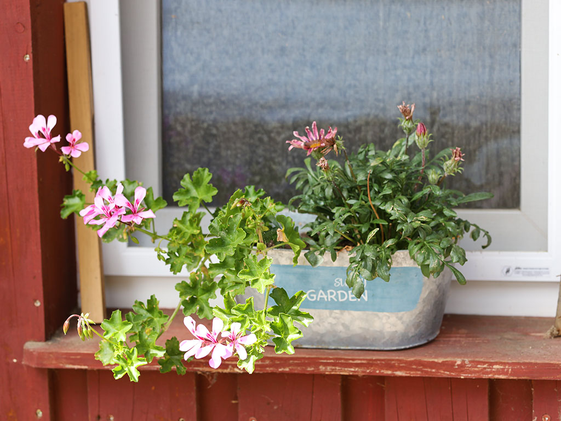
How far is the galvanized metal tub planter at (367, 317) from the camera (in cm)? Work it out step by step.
Edges: (272, 272), (452, 276)
Actual size ≈ 21.1 cm
Size in pixels = √((452 − 272)² + (276 − 272)²) = 180 px
Focal length ≈ 1550 px
Distance = focal length × actual size ÷ size in pixels = 1550 × 21.1 ÷ 180 = 181.7 cm
